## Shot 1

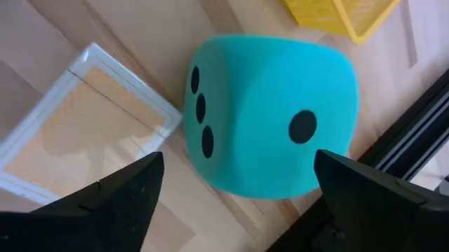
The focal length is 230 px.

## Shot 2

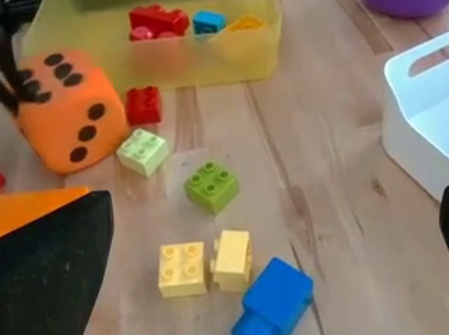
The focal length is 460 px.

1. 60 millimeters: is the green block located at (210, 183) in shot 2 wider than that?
No.
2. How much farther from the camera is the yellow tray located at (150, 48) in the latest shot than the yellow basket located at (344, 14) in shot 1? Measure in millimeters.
300
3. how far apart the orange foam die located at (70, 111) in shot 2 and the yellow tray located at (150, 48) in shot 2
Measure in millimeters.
103
